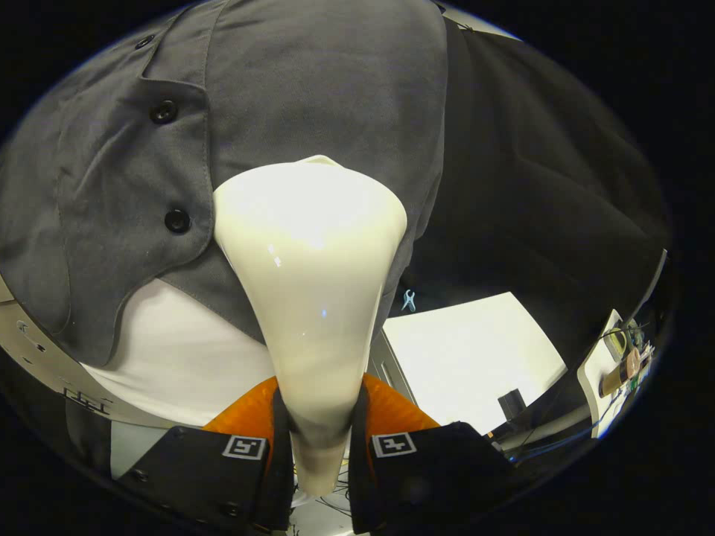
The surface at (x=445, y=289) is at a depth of 114 cm.
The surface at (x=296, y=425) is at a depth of 9 cm.
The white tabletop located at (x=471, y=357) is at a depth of 50 cm.
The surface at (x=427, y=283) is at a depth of 121 cm.
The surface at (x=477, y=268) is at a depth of 98 cm.
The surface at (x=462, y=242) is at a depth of 101 cm.
